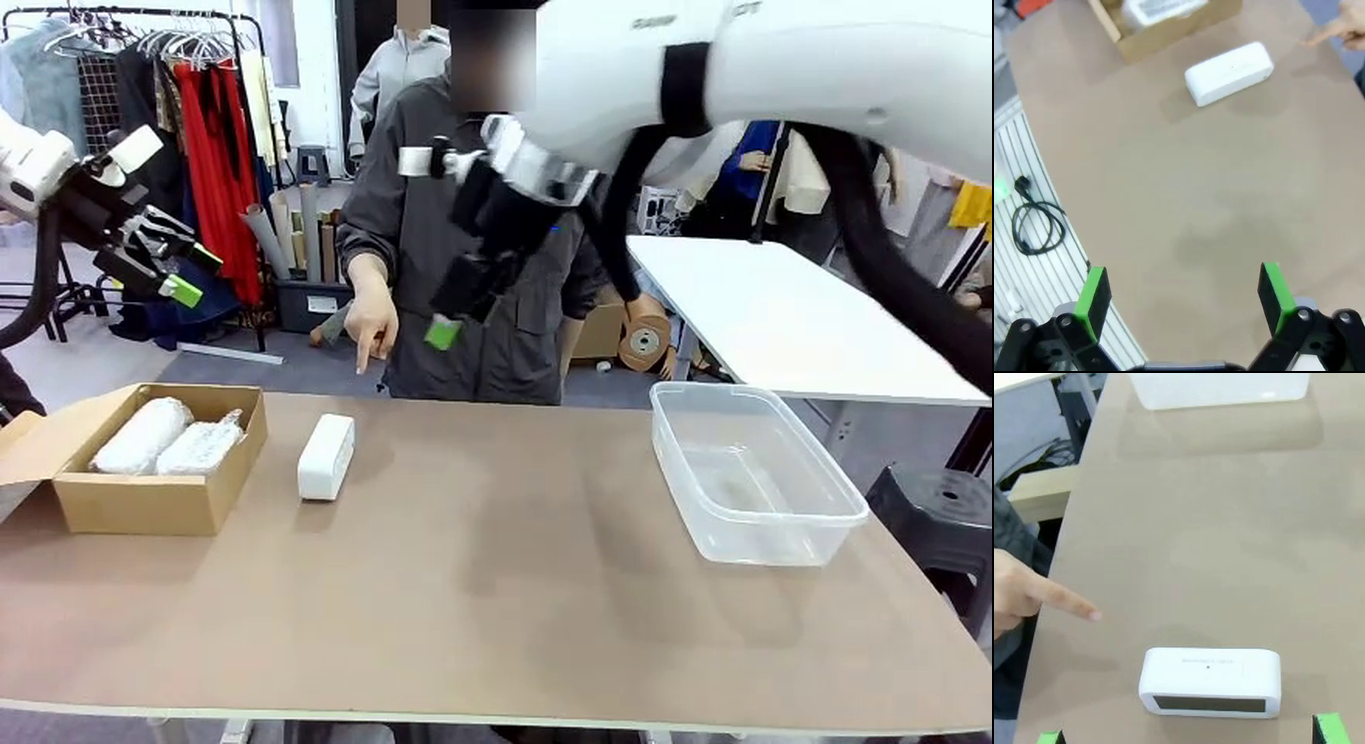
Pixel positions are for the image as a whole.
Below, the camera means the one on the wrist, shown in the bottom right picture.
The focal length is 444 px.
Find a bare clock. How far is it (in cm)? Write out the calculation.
Location: (1210, 683)
Edges: (1140, 681), (1281, 684)
Apparent span = sqrt((1281 - 1140)**2 + (684 - 681)**2) = 141 px
Physical span ~ 13.2 cm
Distance from the camera = focal length * physical span / apparent span = 444 * 13.2 / 141 = 41.6 cm
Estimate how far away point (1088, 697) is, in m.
0.49
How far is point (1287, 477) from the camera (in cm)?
61.4
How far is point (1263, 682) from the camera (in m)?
0.40
